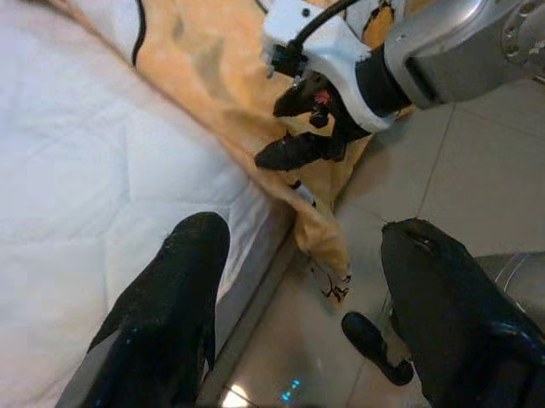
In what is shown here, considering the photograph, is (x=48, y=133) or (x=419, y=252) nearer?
(x=419, y=252)

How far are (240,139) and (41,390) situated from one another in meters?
0.243

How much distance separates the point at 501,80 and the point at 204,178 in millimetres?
234

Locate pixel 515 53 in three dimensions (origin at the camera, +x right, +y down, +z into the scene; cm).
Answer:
(12.0, -7.7, 17.4)

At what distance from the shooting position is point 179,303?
0.064 metres

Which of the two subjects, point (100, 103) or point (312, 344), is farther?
point (312, 344)

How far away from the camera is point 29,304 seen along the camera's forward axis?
238 millimetres

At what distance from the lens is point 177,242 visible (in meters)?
0.082

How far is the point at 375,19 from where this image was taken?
506mm

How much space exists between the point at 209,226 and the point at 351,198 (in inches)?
35.17

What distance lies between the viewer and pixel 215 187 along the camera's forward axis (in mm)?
323

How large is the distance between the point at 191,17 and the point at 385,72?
247 millimetres

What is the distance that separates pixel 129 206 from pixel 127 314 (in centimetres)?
24.0

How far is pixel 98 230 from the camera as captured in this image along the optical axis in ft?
0.883

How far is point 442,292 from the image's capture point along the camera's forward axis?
0.231ft

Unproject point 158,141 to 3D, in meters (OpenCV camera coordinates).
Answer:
(-0.108, -0.058, 0.313)

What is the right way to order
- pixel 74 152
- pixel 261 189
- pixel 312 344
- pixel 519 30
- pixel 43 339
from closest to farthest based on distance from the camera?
1. pixel 519 30
2. pixel 43 339
3. pixel 74 152
4. pixel 261 189
5. pixel 312 344

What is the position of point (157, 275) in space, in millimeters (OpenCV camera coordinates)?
(-25, 15, 71)

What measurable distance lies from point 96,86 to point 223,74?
0.403 feet

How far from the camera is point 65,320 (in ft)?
0.794

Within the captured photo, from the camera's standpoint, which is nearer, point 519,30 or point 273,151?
point 519,30

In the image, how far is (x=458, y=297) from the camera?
2.61 inches

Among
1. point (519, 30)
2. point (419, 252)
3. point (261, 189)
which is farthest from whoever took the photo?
point (261, 189)
